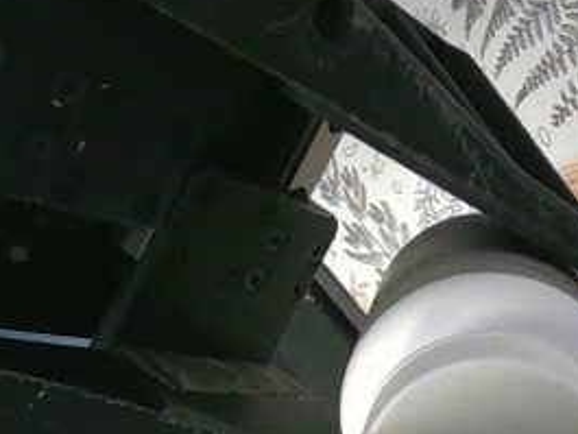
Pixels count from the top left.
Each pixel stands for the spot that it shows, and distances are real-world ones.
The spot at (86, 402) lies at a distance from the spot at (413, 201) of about 0.290 m.
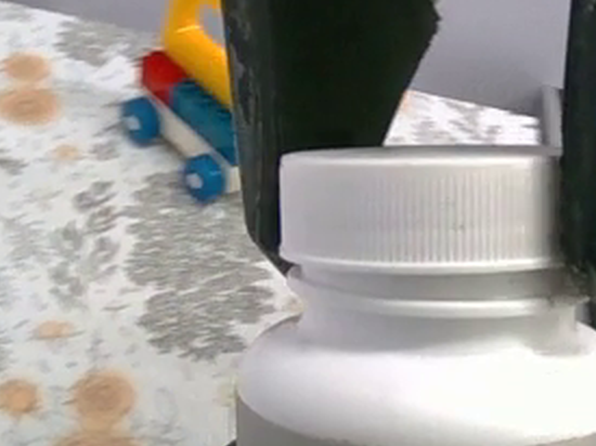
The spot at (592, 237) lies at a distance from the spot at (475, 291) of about 0.014 m.
